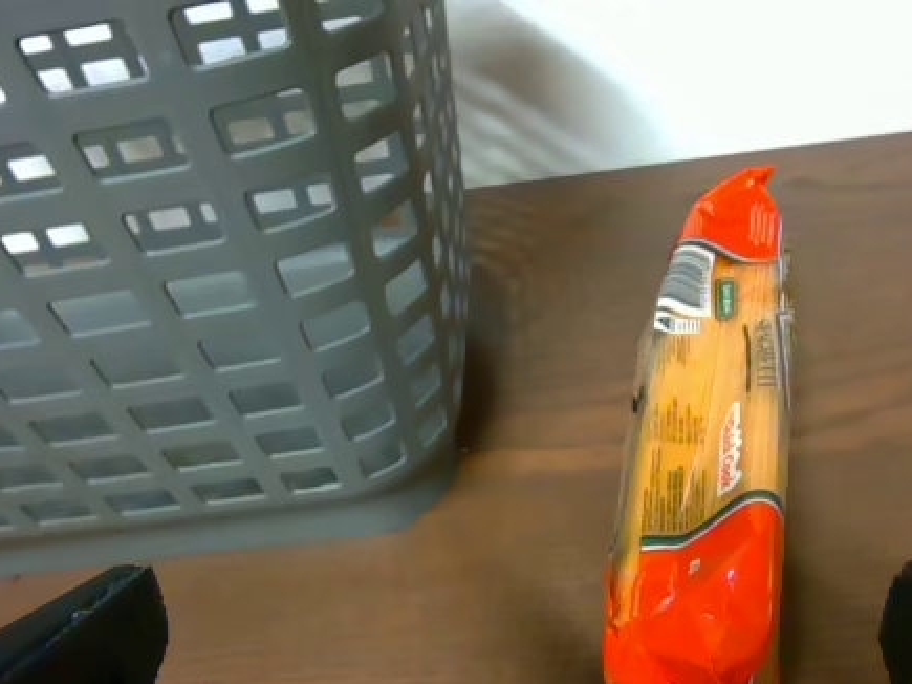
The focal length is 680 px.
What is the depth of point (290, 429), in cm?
24.2
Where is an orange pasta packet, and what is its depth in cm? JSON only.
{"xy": [713, 483], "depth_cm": 23.4}
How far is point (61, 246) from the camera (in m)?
0.201
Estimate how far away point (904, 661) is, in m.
0.089
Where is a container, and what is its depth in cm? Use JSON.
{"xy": [156, 273], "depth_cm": 19.5}
